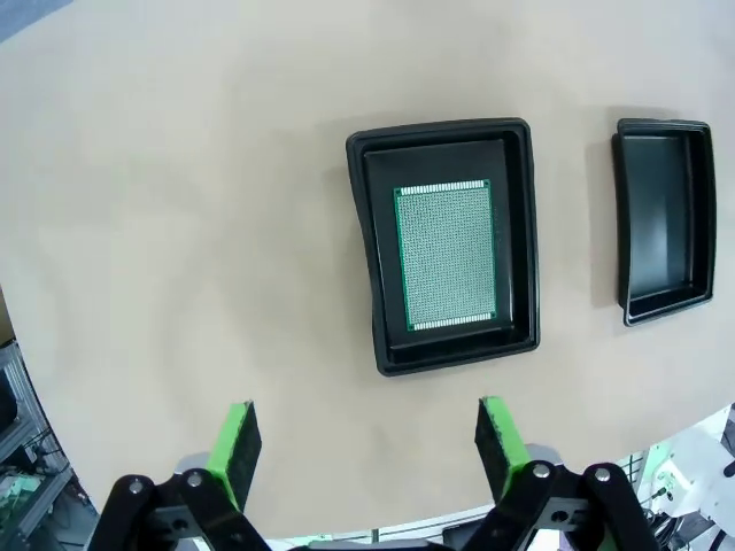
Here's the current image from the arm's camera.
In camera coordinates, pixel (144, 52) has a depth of 0.273 m.
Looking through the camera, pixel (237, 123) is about 0.297 m away.
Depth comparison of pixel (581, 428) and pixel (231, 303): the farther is pixel (581, 428).
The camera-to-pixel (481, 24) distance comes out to 0.291 m.
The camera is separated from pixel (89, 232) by 0.306 m.
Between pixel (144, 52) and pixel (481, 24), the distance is 0.284 m.
